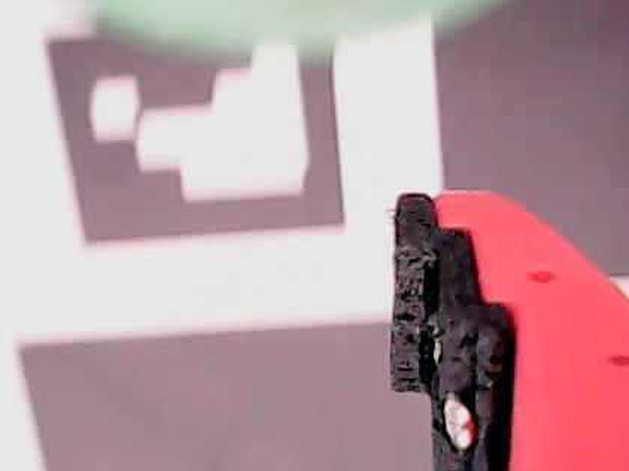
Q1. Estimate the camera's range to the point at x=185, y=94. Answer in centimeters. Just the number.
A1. 13.8

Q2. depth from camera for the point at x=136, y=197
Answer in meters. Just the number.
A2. 0.146

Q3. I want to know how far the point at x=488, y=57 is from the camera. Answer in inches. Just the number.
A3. 5.2

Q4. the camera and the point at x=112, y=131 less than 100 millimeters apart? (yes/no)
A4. No.

